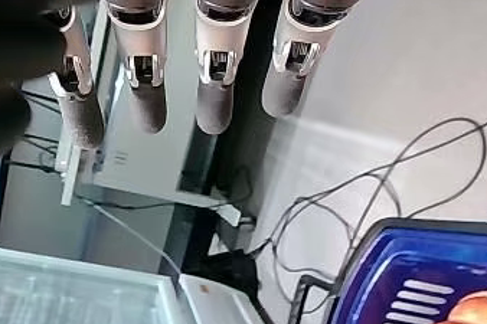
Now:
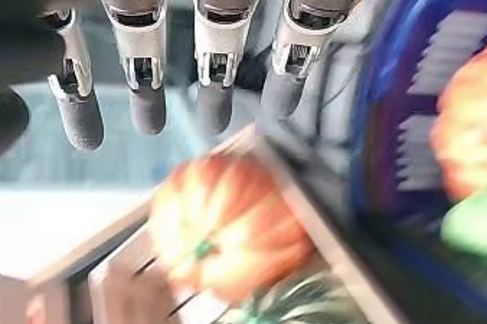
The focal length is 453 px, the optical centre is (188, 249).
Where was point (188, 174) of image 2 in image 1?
out of view
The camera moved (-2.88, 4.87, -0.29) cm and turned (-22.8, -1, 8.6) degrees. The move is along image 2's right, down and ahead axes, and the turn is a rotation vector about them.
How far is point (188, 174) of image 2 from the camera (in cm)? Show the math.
Same point in image 1: out of view, so can't triangulate
Depth by eye: about 60.3 cm
